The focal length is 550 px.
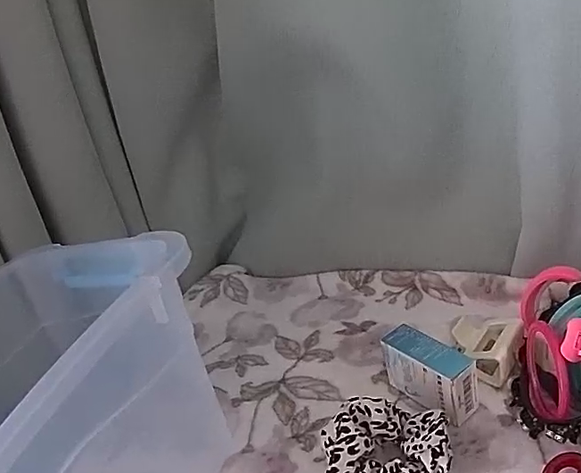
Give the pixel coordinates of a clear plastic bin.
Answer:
(156, 352)

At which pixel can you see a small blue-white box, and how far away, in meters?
(428,371), 0.342 meters

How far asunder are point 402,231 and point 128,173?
0.924 ft

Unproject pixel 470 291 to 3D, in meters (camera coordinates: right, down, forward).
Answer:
(0.160, 0.046, 0.472)

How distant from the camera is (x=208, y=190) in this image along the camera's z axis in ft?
1.90

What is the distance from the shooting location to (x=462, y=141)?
0.44 meters

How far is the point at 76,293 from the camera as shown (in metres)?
0.39

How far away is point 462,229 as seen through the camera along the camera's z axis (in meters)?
0.47

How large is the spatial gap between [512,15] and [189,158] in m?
0.34

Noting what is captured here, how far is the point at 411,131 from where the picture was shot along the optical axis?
0.45 metres

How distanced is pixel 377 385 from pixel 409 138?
20.6 cm

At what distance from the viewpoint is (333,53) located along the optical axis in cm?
43.2

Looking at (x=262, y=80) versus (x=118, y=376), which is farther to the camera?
(x=262, y=80)

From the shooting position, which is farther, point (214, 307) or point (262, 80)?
point (214, 307)

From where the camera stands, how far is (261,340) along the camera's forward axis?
49.1 centimetres

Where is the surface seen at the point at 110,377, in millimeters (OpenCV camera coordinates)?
(-95, 67, 266)

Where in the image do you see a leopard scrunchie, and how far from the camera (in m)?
(388, 454), 0.304 m

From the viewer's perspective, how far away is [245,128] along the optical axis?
1.708ft

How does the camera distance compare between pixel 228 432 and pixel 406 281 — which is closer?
pixel 228 432

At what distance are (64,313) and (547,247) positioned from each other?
39.9 centimetres
